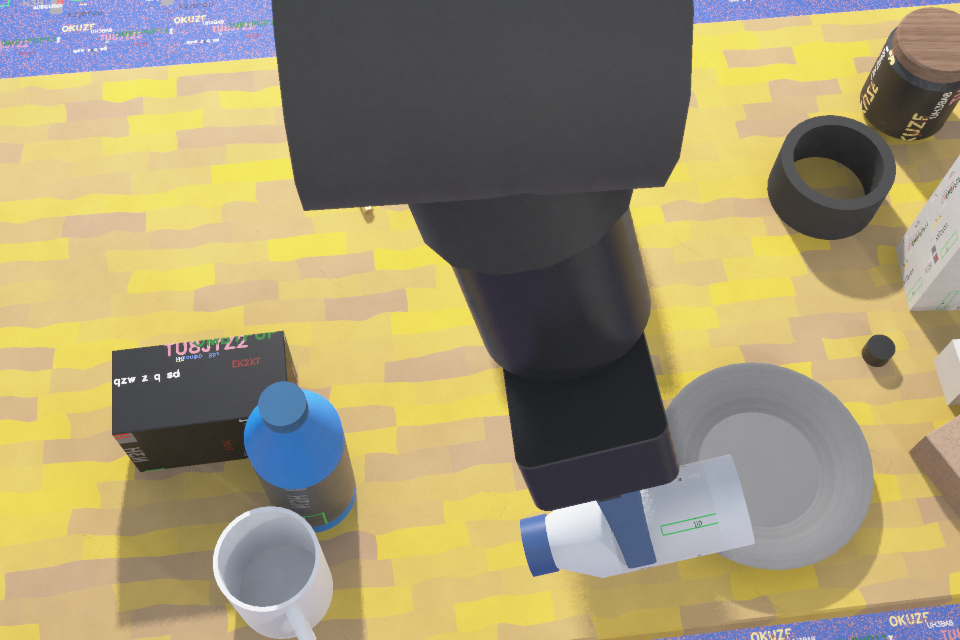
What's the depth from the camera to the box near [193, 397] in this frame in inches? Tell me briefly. The box near [193, 397] sits 31.6 inches from the camera.
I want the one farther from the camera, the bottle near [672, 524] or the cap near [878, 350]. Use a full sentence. Comparing the cap near [878, 350] and the bottle near [672, 524], the more distant object is the cap.
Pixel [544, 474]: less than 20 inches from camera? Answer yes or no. yes
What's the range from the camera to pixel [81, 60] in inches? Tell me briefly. The depth of pixel [81, 60] is 75.3 inches.
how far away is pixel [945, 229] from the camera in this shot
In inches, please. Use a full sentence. The estimated depth of pixel [945, 229] from the camera is 34.1 inches.
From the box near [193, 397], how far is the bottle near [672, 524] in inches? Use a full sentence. The distance from the box near [193, 397] to the bottle near [672, 524] is 15.5 inches.
